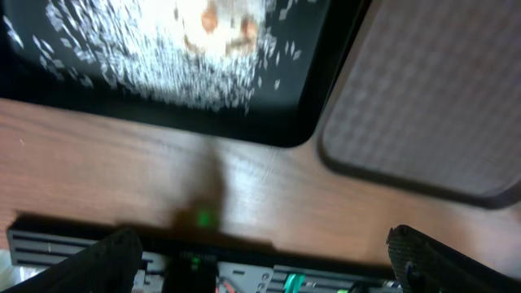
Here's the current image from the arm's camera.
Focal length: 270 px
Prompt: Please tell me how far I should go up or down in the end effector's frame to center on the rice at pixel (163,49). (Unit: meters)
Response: 0.048 up

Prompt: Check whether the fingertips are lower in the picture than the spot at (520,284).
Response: no

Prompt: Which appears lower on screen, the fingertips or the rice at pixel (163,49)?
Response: the fingertips

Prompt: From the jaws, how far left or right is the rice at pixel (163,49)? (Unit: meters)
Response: 0.084 to the left

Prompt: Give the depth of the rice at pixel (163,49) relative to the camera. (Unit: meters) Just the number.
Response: 0.223

